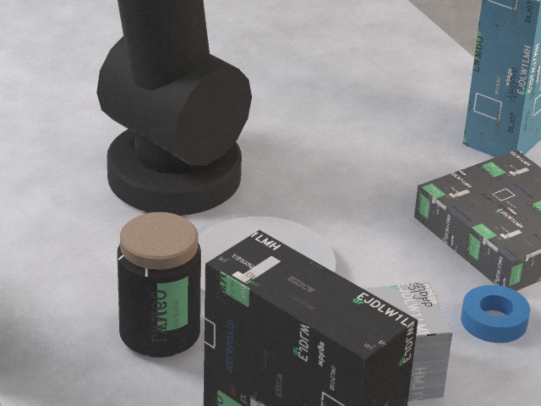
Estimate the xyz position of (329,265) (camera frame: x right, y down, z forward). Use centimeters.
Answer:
(5.8, 6.1, 143.5)

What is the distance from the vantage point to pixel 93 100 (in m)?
1.701

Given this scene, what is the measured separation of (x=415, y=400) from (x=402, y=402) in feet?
0.652

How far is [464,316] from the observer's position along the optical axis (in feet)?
4.546

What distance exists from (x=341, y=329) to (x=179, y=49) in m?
0.465

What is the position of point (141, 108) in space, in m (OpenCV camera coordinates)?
(-0.130, -0.095, 1.473)

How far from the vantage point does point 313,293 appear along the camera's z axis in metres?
1.090

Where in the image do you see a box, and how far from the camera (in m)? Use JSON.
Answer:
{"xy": [489, 216], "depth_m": 1.467}

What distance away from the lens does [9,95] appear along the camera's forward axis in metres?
1.704

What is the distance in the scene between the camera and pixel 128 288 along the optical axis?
1299mm

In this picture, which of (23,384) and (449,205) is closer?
(23,384)

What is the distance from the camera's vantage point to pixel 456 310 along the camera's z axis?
1.411 metres

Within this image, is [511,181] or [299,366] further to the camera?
[511,181]

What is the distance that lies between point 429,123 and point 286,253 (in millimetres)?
598

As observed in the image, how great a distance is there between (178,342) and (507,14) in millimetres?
508

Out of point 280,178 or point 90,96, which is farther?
point 90,96

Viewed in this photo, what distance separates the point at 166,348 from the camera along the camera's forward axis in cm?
132.7

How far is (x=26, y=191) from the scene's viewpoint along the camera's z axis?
1547 millimetres
